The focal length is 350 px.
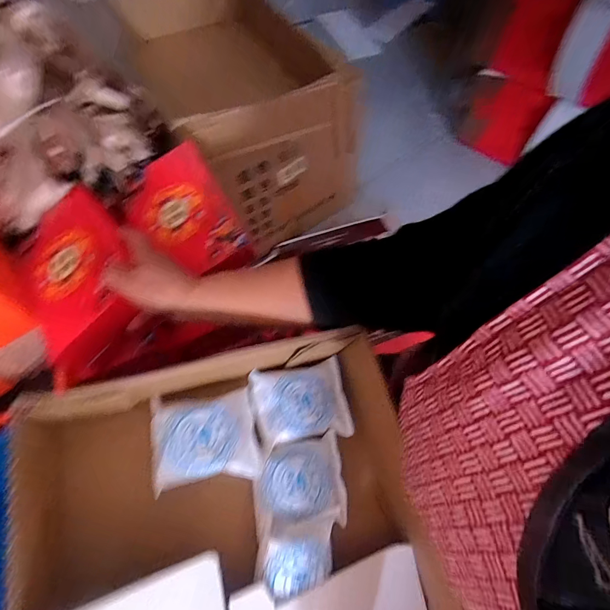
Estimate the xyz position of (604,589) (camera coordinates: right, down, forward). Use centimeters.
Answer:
(11.9, 11.3, 14.0)

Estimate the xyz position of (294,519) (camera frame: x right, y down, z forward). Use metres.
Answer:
(-0.010, 0.192, 0.316)

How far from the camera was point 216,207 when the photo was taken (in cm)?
45.5

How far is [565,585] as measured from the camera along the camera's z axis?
0.147m

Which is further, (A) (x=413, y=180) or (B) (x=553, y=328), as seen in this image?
(A) (x=413, y=180)

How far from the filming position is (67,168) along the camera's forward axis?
0.441 m

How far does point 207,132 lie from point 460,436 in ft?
1.815

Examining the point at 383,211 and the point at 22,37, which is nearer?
the point at 22,37

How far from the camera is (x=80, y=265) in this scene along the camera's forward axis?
1.317 feet

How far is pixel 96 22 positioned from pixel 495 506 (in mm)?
1208

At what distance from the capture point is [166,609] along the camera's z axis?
253 mm

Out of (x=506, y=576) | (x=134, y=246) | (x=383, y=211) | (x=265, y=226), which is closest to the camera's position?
(x=506, y=576)

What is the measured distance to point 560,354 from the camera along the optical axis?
147mm

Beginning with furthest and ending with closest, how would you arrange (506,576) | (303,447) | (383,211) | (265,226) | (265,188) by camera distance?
1. (383,211)
2. (265,226)
3. (265,188)
4. (303,447)
5. (506,576)

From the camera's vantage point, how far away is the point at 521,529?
6.28 inches

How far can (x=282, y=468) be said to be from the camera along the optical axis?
1.087 feet

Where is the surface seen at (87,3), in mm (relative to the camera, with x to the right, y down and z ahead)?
(-514, -714, 834)

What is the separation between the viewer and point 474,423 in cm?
18.0

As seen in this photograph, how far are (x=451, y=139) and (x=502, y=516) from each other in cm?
121.8

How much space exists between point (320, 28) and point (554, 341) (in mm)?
1621

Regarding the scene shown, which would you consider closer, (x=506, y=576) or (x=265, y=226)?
(x=506, y=576)

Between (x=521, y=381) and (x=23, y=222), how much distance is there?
54.9 cm

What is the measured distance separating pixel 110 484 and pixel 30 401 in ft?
0.370
